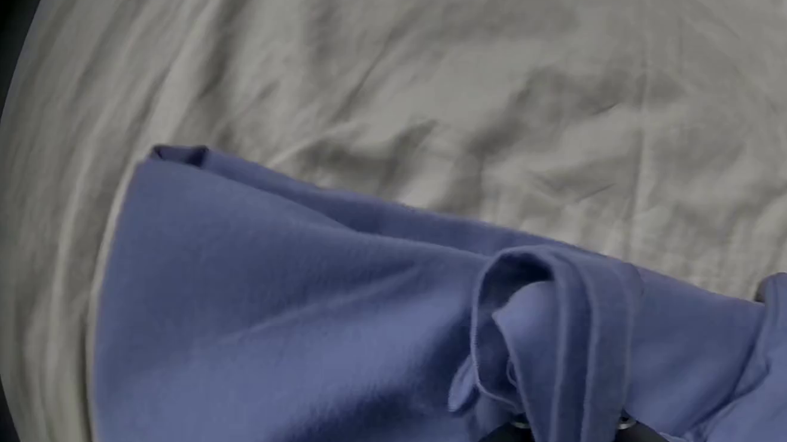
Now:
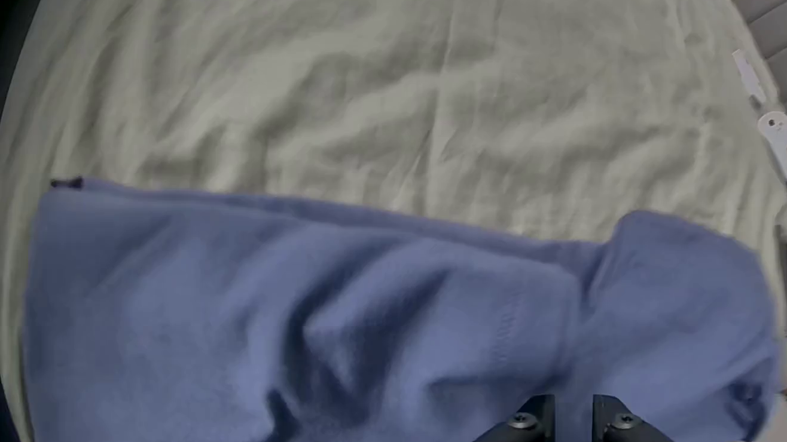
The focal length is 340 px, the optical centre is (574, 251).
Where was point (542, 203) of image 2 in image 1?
[712, 256]
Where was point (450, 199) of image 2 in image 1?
[651, 247]
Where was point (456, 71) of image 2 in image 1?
[655, 111]
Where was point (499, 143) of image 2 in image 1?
[688, 193]
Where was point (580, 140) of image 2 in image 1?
[741, 195]
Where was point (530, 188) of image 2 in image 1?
[706, 240]
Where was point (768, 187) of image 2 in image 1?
out of view
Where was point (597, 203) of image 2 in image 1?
[746, 258]
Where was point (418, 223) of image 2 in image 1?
[629, 270]
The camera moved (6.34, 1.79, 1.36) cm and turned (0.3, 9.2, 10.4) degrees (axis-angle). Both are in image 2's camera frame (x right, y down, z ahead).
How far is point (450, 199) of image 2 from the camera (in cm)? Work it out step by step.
Same point in image 1: (651, 247)
Lens distortion: small
Without the rotation = (651, 247) rotated by (-0.3, -9.2, -10.4) degrees = (594, 240)
Shift in x = 594 - 450 = 144 px
Pixels from centre = 594 - 574 = 20 px
Depth = (focal length * move right - pixels from centre * move ahead) / shift = (340 * 6.34 - 20 * 1.36) / 144 = (2155.6 - 27.2) / 144 = 2128.4 / 144 = 14.8 cm
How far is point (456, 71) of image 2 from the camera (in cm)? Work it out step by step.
Same point in image 1: (655, 111)
Lens distortion: too large to triangulate
Depth: about 15.5 cm
